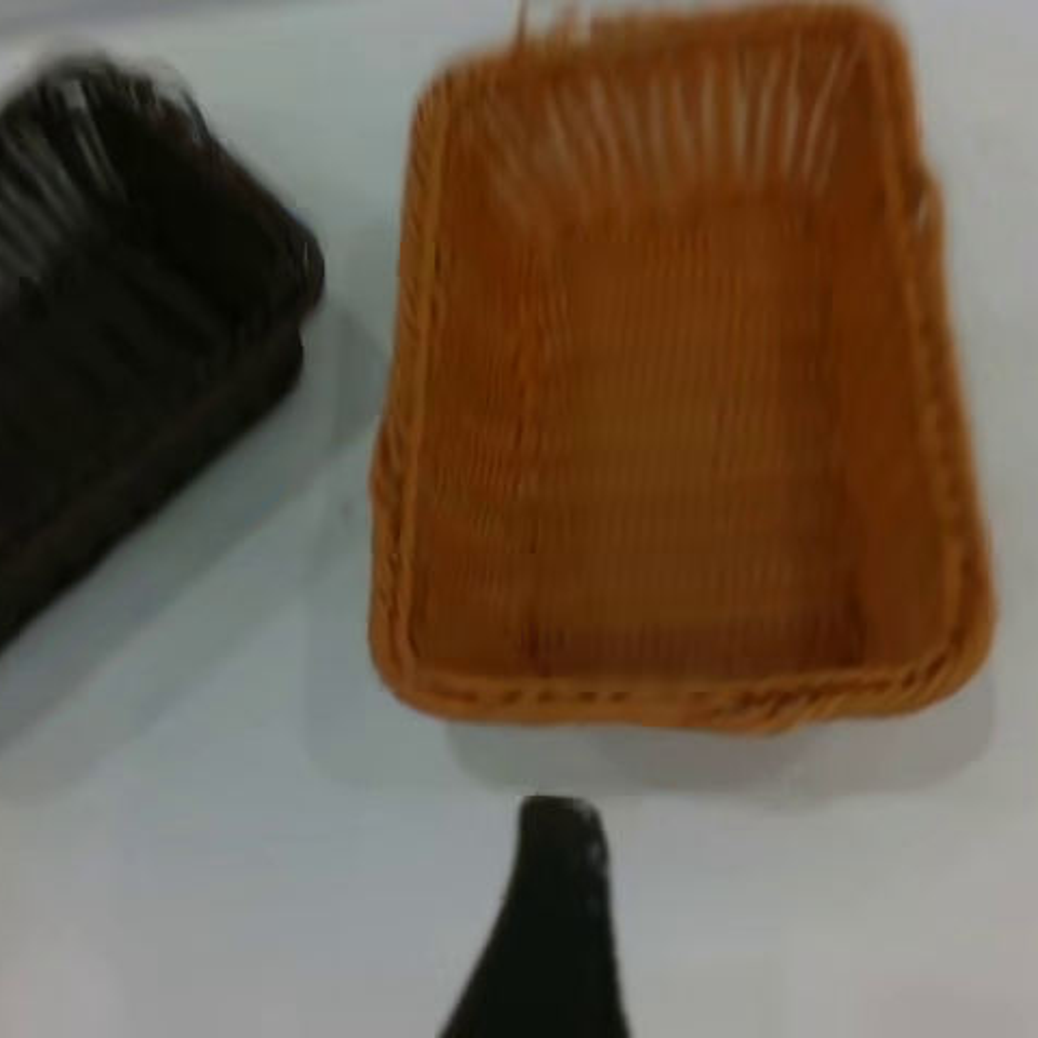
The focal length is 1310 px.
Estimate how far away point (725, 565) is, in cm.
49.7
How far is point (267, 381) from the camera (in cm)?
56.6
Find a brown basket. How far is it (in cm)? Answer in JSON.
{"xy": [684, 368], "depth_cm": 53.8}
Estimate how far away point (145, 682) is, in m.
0.552
